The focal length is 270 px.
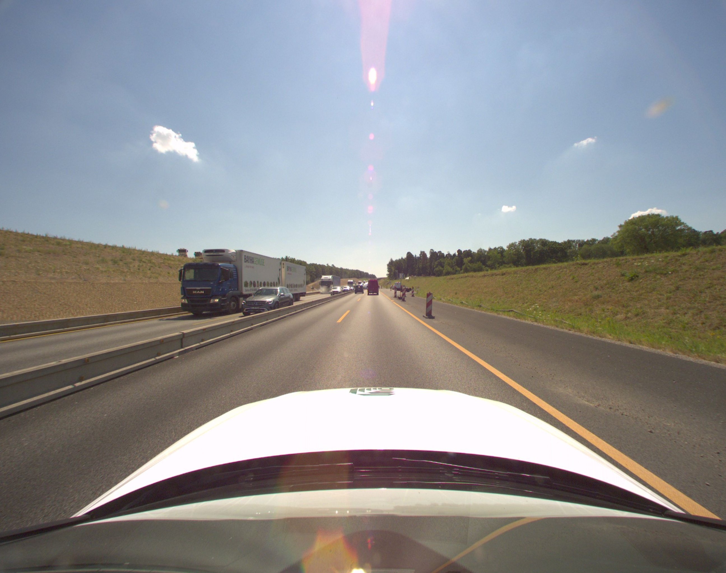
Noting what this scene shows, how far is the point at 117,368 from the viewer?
16.0 feet

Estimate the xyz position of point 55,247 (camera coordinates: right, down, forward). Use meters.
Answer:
(-52.64, -6.17, 45.70)

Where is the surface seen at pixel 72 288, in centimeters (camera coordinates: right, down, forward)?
(-3767, 48, 3465)

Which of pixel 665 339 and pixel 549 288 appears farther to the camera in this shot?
pixel 549 288

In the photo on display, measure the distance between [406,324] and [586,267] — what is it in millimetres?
13779

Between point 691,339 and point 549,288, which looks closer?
point 691,339

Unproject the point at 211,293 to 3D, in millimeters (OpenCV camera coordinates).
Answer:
(-8927, 479, 15536)

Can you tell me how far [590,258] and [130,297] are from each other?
5472 centimetres

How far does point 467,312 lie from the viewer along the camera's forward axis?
51.1 ft

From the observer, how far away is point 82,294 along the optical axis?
34.6 m

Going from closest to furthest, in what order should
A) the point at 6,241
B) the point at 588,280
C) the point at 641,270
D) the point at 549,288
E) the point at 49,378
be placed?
the point at 49,378 < the point at 641,270 < the point at 588,280 < the point at 549,288 < the point at 6,241

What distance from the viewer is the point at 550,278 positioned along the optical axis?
62.6ft

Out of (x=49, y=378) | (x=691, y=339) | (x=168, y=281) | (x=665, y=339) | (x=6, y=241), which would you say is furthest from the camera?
(x=168, y=281)

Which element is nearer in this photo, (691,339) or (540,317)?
(691,339)

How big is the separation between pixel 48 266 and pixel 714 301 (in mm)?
66104

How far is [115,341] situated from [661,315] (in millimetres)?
18322

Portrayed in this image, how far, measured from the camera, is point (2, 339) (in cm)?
852

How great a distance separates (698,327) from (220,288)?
20.0 meters

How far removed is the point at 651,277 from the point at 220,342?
17441 millimetres

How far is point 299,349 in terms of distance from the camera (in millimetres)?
6677

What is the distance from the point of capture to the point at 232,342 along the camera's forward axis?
7958 millimetres

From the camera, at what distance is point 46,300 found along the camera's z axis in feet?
98.5

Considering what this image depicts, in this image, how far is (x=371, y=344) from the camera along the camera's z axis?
7329 mm
